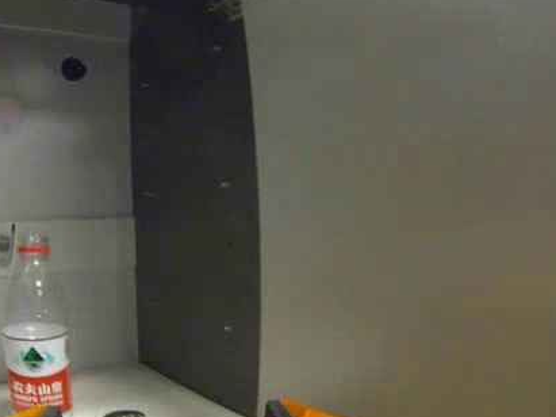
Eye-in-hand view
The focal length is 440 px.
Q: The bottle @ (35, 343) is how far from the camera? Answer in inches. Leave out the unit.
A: 12.6
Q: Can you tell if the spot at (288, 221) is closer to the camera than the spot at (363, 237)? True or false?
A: false
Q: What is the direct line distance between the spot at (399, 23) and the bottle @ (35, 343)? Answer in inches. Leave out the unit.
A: 16.4
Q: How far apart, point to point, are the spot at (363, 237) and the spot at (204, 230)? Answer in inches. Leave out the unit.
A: 8.2
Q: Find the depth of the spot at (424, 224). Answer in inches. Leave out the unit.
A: 11.0
